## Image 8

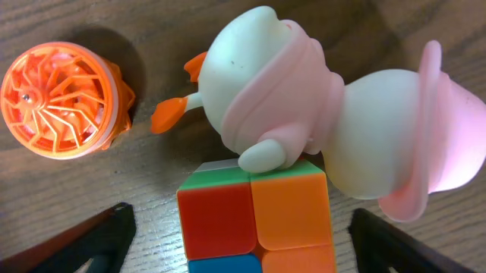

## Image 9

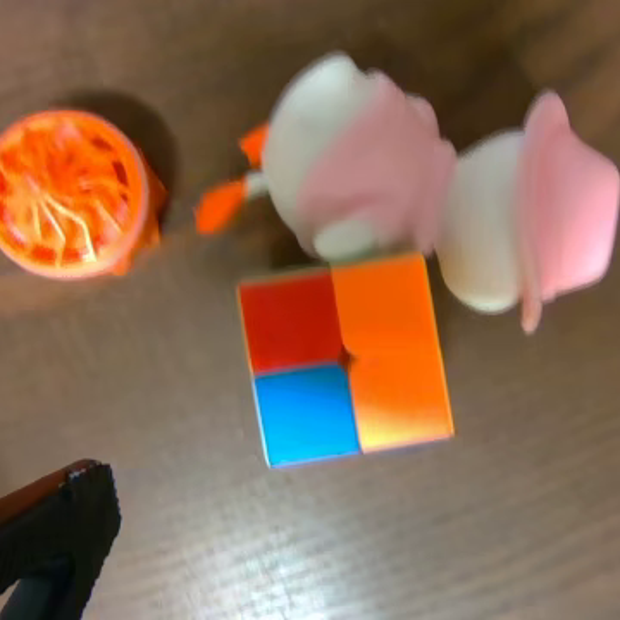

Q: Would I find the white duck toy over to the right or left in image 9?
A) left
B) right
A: B
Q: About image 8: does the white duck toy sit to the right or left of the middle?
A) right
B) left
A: A
